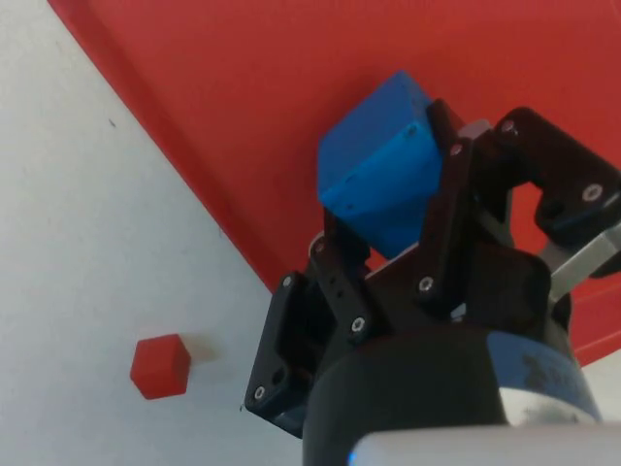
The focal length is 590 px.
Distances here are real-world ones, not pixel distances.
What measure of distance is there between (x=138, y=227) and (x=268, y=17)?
0.14 m

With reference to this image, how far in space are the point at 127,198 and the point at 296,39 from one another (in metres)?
0.13

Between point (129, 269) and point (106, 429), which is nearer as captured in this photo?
point (129, 269)

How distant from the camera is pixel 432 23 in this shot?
27.5 cm

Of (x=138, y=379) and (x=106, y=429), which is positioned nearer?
(x=138, y=379)

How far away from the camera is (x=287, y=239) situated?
1.156 ft

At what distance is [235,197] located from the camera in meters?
0.33

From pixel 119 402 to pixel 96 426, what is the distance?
39 mm

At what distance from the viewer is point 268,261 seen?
1.174 feet

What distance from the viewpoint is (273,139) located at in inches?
12.18

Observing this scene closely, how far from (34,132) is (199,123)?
8.4 cm

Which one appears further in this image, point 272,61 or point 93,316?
point 93,316

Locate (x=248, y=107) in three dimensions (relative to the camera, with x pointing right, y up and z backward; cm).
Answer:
(-3.2, 6.9, -29.7)

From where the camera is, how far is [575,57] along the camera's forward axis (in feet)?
0.95

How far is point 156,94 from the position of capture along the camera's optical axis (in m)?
0.29

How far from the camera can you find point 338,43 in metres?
0.28

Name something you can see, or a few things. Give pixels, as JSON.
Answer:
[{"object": "big blue block", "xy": [380, 177]}]

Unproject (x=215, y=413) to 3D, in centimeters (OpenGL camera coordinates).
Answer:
(-7.5, -13.2, -46.3)
